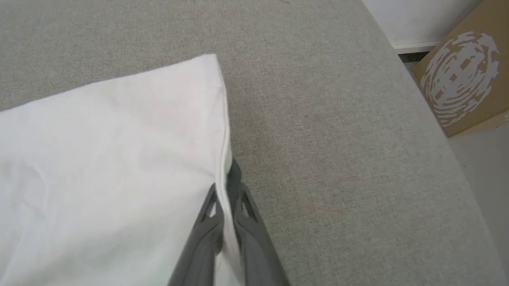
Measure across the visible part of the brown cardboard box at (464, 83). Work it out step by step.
Physical size ≈ 28.6 cm
Edges: (464, 18), (464, 134)
Apparent size = 134 − 18 = 116 px
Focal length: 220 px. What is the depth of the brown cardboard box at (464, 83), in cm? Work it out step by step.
Depth = focal length × physical size ÷ apparent size = 220 × 28.6 ÷ 116 = 54.2 cm
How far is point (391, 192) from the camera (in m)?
0.170
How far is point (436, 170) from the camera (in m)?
0.182
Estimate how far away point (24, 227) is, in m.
0.138
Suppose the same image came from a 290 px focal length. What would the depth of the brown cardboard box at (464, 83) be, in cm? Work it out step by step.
Depth = focal length × physical size ÷ apparent size = 290 × 28.6 ÷ 116 = 71.5 cm
